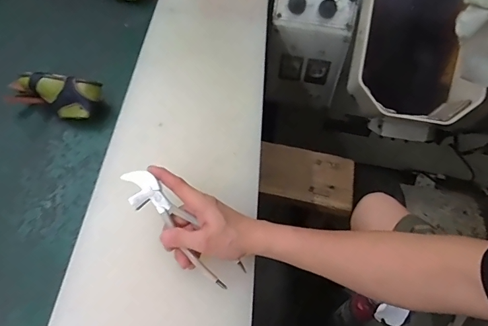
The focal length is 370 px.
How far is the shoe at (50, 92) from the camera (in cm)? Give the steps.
Opposite edges: (10, 83), (99, 102)
True size across the line of sight ≈ 16.5 cm
Size in the image = √((99 - 10)² + (102 - 83)²) = 91 px
Distance = focal length · true size / size in the image = 370 · 16.5 / 91 = 67.1 cm
